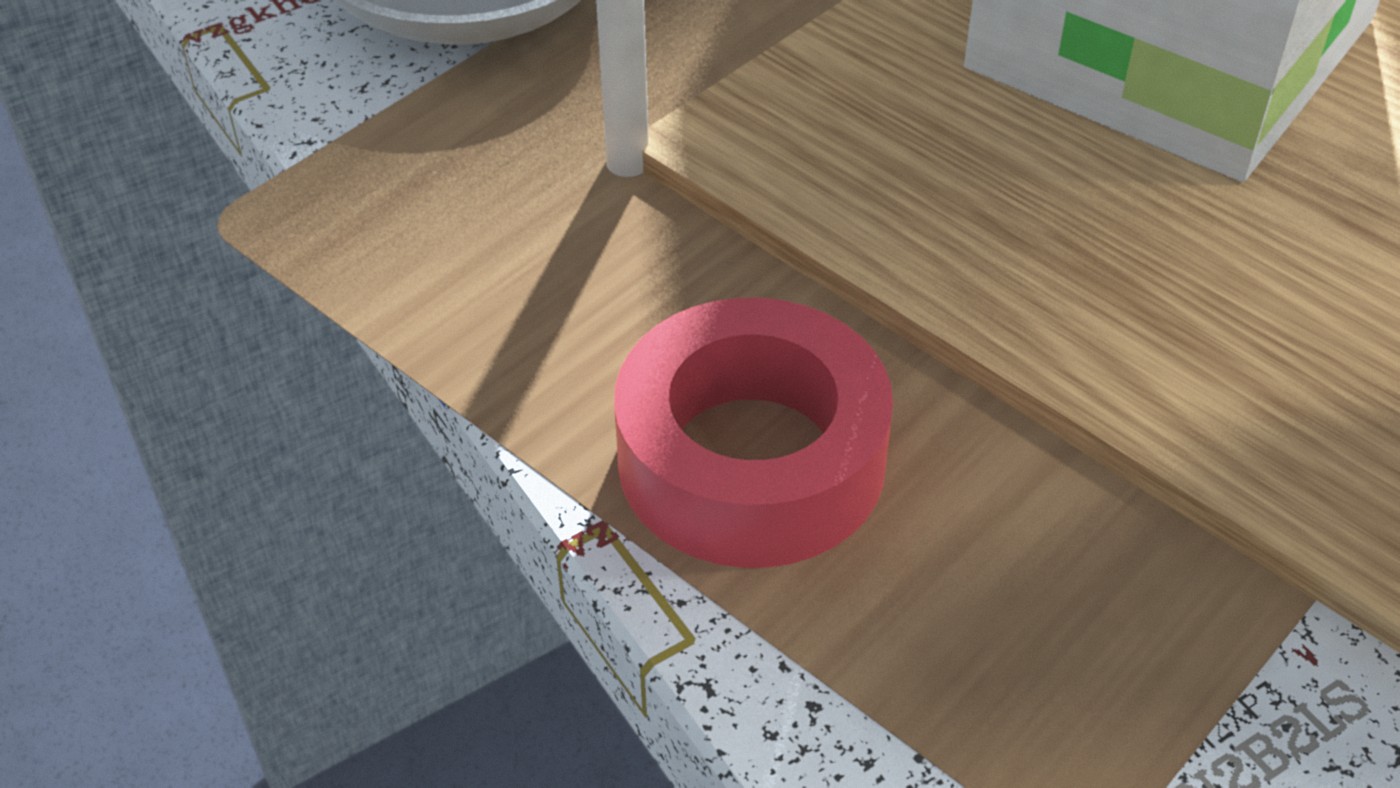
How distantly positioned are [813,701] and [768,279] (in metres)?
0.106

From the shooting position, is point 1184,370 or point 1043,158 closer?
point 1184,370

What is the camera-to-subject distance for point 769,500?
0.302 metres

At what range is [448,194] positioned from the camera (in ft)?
1.268

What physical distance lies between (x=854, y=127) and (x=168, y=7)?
18.3cm

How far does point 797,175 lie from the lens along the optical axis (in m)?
0.381

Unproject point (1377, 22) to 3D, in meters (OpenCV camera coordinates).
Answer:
(0.168, -0.092, 0.418)

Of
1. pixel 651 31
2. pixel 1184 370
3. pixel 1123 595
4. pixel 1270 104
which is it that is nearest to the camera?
pixel 1123 595

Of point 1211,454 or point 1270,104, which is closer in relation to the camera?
point 1211,454

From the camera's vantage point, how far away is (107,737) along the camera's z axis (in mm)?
1344

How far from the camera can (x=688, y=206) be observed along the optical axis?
0.383 metres

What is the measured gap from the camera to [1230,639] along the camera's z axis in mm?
304

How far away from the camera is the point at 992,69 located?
401 mm

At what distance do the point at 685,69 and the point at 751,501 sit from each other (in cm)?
15.3

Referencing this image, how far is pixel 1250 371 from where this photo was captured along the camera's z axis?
1.114 ft

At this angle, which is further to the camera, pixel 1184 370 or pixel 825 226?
pixel 825 226

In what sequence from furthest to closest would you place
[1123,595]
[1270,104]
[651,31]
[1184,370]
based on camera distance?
[651,31] → [1270,104] → [1184,370] → [1123,595]

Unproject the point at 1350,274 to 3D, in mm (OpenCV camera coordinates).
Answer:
(138, -25, 358)

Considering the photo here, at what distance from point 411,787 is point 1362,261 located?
3.521 ft

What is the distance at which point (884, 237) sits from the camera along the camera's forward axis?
1.203ft

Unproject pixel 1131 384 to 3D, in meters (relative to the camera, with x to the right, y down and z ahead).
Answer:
(0.086, -0.002, 0.337)

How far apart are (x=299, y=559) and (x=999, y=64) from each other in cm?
84.3

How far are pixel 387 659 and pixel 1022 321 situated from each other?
99.9cm
